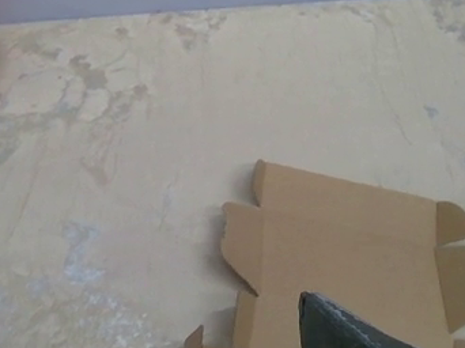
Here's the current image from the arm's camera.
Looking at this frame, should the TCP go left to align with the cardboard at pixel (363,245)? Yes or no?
No
